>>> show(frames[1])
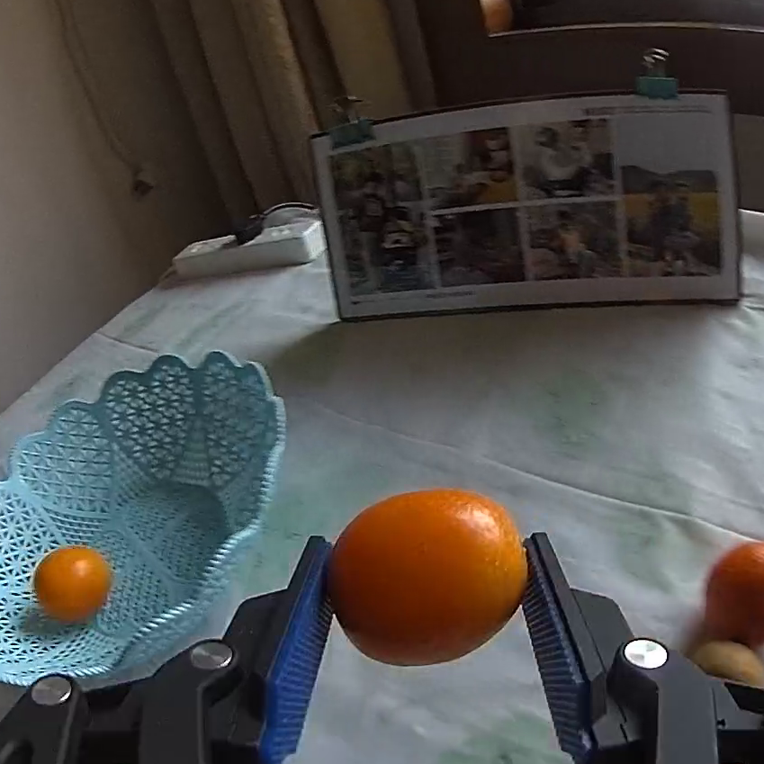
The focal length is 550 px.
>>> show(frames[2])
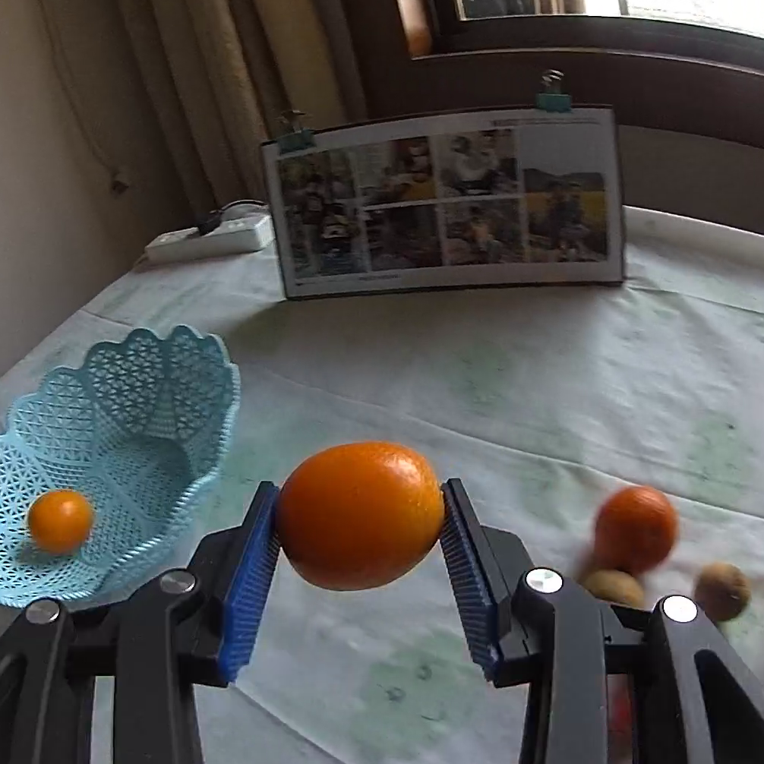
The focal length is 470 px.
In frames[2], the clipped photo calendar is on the right.
